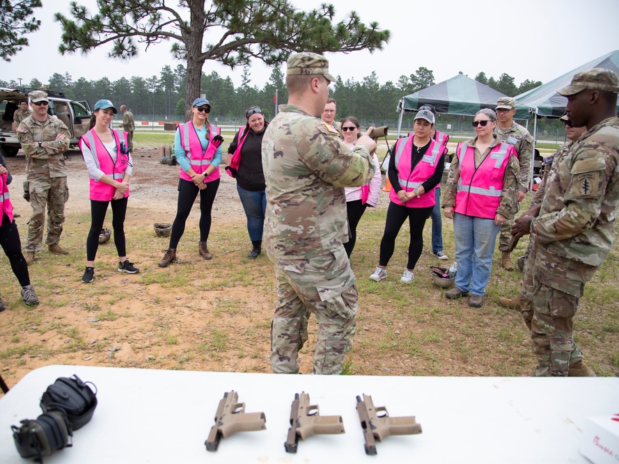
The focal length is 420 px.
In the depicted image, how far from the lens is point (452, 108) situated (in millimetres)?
11249

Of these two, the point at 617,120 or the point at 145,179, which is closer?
the point at 617,120

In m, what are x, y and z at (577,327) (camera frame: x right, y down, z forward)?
(2.54, 0.91, 4.06)

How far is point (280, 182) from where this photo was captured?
2.18 m

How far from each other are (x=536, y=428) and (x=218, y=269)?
428 centimetres

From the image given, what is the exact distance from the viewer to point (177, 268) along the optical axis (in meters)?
5.16

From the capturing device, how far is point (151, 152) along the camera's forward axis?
17524 millimetres

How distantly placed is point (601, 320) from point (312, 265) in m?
3.58

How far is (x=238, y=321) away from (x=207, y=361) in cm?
71

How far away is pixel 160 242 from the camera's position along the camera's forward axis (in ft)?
20.4

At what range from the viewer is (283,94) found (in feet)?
161

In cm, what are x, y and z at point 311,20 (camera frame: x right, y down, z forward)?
(5, -609, 1209)

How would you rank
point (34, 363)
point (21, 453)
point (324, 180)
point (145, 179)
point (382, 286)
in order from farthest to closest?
1. point (145, 179)
2. point (382, 286)
3. point (34, 363)
4. point (324, 180)
5. point (21, 453)

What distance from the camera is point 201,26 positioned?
42.7ft

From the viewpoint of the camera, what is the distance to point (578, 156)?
7.73 feet

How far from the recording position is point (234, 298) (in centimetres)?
443

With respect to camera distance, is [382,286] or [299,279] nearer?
[299,279]

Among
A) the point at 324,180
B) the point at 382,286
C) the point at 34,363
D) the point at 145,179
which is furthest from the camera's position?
the point at 145,179

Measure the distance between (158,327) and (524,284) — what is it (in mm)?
2989

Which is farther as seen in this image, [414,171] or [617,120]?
[414,171]

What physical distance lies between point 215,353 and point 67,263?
9.93ft

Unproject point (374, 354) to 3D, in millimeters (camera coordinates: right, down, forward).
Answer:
(531, 1010, 3474)

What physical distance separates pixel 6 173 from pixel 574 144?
470 centimetres
